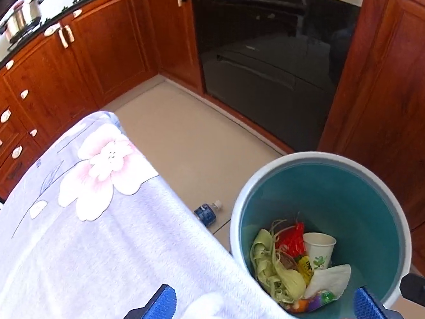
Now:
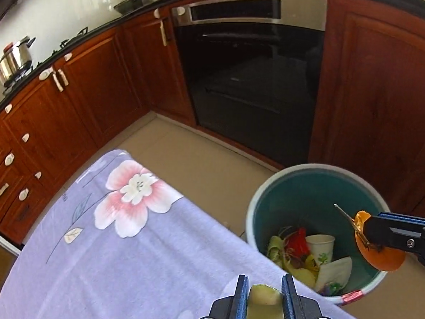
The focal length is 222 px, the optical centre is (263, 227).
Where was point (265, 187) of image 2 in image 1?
[263, 173]
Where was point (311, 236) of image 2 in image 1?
[309, 234]
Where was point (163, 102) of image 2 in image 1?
[172, 66]
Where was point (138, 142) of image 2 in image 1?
[139, 106]
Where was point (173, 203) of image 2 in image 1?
[143, 183]
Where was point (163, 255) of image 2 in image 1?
[120, 250]
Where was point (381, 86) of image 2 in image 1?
[416, 79]
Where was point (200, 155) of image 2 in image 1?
[202, 125]
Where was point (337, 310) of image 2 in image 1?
out of view
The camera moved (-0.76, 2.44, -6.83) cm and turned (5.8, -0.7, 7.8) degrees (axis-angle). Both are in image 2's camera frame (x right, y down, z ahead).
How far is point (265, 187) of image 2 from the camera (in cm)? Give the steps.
Match in image 1: (263, 173)
Lens distortion: small
With the camera's turn undone = (263, 173) rotated by (-5.8, 0.7, -7.8) degrees = (260, 197)
Disparity in y = 197 - 187 = 10 px
Pixels from centre = 197 - 227 = -30 px
Depth = (focal length × move down - pixels from centre × move ahead) / disparity = (222 × 2.44 - (-30) × (-6.83)) / 10 = (541.68 - 204.9) / 10 = 336.78 / 10 = 33.7 cm
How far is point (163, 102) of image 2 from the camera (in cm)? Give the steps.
Match in image 1: (172, 66)
Lens distortion: too large to triangulate
Depth ≈ 99.3 cm
